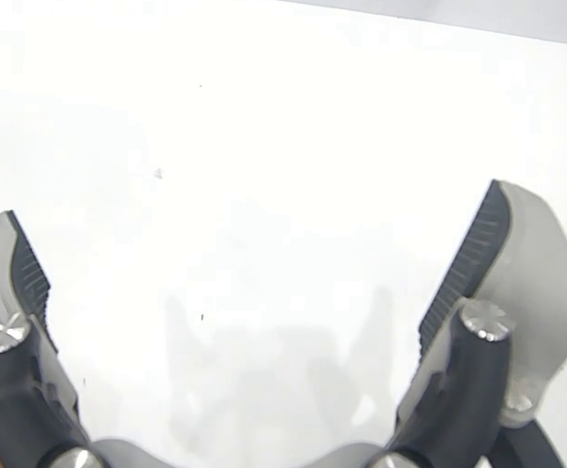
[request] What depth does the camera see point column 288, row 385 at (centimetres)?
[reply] 25.0 centimetres
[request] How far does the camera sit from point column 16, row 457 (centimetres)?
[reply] 6.4 centimetres
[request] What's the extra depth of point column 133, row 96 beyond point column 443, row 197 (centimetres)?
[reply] 4.7 centimetres
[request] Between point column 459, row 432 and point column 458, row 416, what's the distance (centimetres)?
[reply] 0.2 centimetres
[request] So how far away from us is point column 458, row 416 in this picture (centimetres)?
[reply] 7.1 centimetres
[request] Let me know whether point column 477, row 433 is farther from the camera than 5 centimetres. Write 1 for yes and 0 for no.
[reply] 1
